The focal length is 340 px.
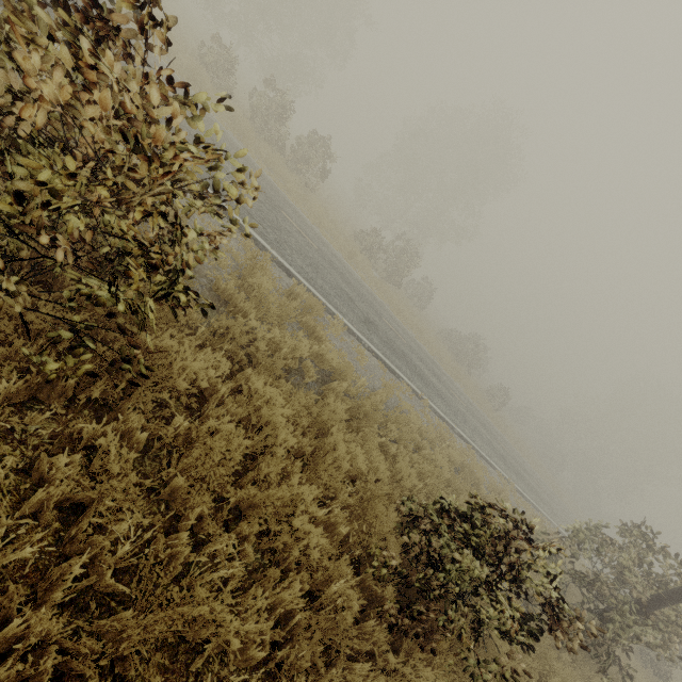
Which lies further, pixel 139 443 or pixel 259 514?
pixel 259 514

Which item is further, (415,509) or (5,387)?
(415,509)

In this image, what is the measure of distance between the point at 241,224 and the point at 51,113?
597 centimetres

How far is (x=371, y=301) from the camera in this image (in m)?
14.7

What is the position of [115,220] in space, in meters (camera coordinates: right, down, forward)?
(-1.69, -0.91, 2.56)

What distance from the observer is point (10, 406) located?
2.51 m

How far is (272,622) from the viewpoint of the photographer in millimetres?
2779

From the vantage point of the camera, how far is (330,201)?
27.7 m

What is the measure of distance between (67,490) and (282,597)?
1899 millimetres

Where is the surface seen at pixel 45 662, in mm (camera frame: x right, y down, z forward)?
(-1539, 1672, 1774)

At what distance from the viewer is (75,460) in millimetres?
2430

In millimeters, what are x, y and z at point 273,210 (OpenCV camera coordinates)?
(-2088, -4029, 10523)

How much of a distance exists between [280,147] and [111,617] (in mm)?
21312

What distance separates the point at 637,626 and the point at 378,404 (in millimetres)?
7548

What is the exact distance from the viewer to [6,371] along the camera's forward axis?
2.48 m

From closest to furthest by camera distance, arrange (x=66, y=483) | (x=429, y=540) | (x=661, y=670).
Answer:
(x=66, y=483) < (x=429, y=540) < (x=661, y=670)

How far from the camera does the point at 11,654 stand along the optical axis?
5.97 feet

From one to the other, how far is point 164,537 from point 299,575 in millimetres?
1289

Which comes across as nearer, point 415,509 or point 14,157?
point 14,157

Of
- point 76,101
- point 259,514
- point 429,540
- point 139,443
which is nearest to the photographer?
point 76,101
